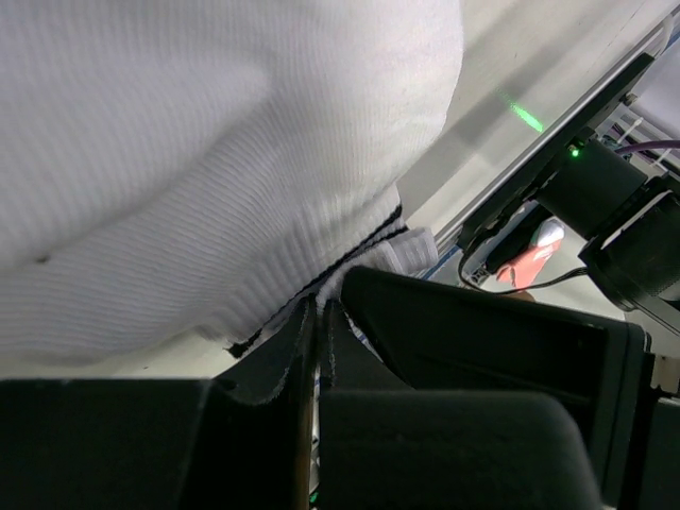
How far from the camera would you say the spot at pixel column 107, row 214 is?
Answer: 2.6 inches
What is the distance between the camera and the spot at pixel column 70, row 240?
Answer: 2.6 inches
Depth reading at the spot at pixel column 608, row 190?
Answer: 11.8 inches
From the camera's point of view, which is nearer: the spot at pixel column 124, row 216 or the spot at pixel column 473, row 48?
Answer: The spot at pixel column 124, row 216
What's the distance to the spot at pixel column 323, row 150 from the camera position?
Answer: 3.8 inches
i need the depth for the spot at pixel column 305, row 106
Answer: 3.3 inches
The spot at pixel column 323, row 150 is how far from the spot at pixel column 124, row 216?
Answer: 1.8 inches
